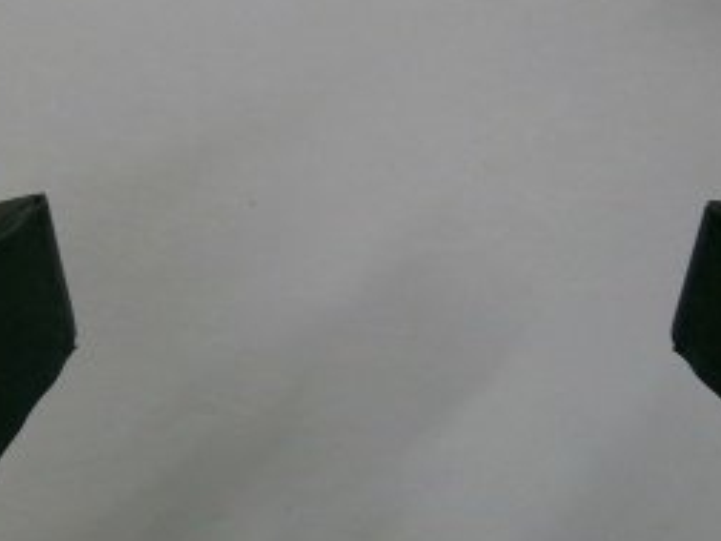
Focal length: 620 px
(1) The spot at pixel (167, 427) vs the spot at pixel (502, 107): is the first one nearer the camera? Answer yes or no.
Solution: yes
(2) The spot at pixel (127, 530) is how far from the camera?
Solution: ~5.4in
(3) Which sits further from the lens, the spot at pixel (161, 21) or the spot at pixel (121, 376)?
Solution: the spot at pixel (161, 21)
(4) Estimate the distance from the camera to the spot at pixel (533, 261).
Solution: ~7.4in
(5) Need depth of the spot at pixel (58, 41) from the camera.
Solution: ~8.0in
